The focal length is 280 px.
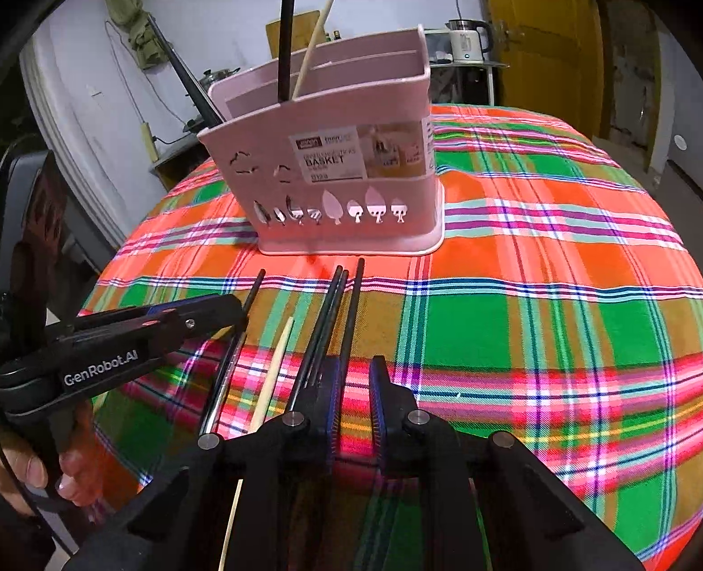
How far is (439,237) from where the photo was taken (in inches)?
6.94

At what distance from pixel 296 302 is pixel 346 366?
57 millimetres

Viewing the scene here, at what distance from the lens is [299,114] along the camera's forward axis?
11.9 centimetres

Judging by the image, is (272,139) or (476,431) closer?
(476,431)

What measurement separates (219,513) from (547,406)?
133 millimetres

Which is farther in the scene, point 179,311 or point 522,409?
point 179,311

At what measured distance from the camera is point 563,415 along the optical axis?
0.088 metres

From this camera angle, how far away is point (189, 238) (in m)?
0.264

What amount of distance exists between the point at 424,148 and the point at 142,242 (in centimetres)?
38.3

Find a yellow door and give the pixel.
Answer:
(547,49)

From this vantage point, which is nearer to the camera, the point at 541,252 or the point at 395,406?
the point at 395,406

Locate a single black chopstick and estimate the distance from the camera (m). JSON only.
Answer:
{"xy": [258, 284], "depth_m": 0.188}

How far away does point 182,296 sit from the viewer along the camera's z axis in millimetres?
207

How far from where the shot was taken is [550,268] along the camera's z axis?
13.8 cm

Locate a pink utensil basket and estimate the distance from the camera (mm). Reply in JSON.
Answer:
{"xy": [336, 174], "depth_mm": 147}

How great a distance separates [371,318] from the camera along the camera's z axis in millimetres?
150

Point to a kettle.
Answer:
[466, 40]

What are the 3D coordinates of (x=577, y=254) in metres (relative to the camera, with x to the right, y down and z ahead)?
(0.150, -0.022, 0.138)

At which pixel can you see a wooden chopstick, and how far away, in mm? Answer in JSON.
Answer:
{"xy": [273, 367], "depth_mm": 142}

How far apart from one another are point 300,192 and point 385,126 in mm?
70

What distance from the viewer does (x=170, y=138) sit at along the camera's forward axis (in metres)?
1.188

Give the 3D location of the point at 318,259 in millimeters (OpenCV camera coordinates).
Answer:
(-23, -18, 194)
